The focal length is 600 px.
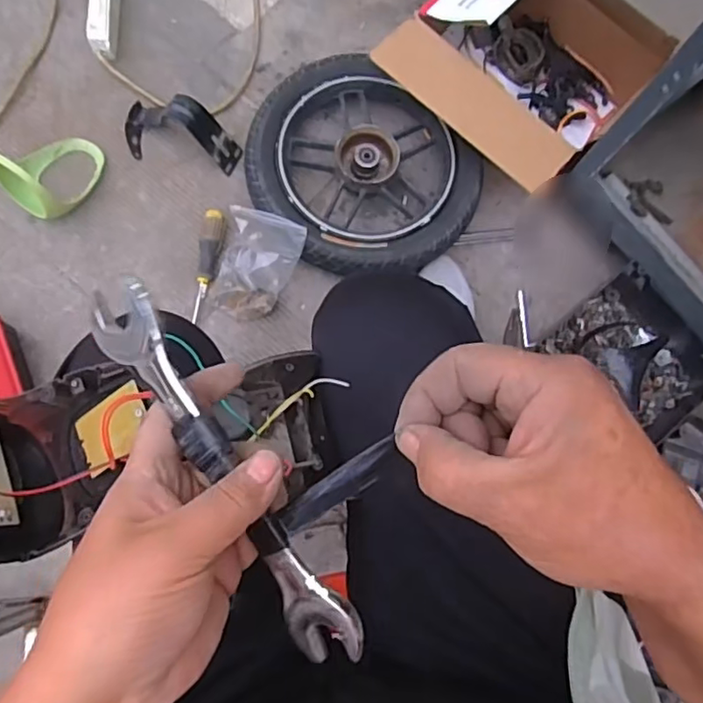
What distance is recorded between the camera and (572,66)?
39.49 inches

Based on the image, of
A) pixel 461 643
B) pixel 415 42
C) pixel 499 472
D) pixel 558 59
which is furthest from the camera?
pixel 558 59

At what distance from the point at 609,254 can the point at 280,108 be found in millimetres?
548

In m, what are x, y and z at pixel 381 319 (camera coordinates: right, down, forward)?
(0.022, -0.023, 0.444)

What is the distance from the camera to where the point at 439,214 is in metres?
0.902

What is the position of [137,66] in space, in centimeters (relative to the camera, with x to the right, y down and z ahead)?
(-35.5, -46.9, 99.2)

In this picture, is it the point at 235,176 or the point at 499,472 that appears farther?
the point at 235,176

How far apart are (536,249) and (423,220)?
0.662 feet

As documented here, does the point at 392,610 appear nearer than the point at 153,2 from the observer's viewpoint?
Yes

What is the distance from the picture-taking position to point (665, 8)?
1091 millimetres

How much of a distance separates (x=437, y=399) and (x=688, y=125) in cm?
93.5

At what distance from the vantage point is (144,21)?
1.017 m

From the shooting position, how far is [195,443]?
0.270 m

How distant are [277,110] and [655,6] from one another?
732 mm

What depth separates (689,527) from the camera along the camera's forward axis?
210 mm

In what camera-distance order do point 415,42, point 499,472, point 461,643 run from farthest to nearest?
point 415,42 → point 461,643 → point 499,472

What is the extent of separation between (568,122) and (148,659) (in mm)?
1018

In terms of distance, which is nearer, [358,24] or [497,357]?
[497,357]

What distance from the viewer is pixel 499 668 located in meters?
0.383

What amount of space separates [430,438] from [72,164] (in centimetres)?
91.5

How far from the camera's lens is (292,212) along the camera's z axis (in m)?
0.889

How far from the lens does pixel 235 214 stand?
90.5cm

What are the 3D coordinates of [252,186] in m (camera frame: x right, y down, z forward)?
(-0.149, -0.248, 0.899)
